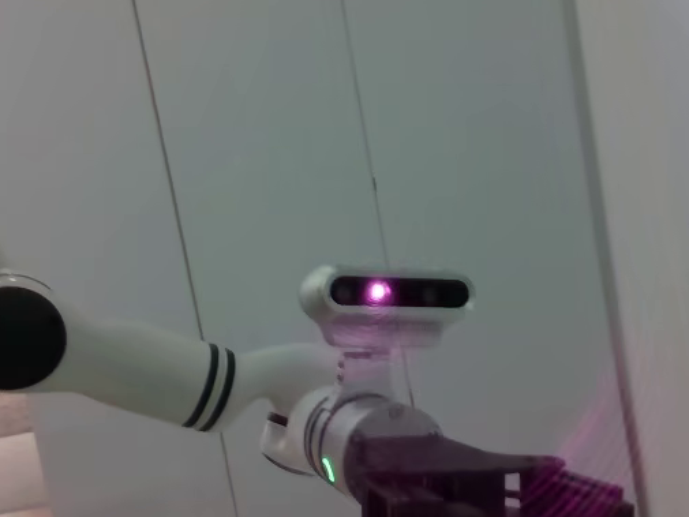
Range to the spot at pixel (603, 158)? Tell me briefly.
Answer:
Depth: 1.18 m.
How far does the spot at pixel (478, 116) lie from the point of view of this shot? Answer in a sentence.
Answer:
The spot at pixel (478, 116) sits about 1.27 m away.
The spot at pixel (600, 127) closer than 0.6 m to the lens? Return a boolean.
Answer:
false
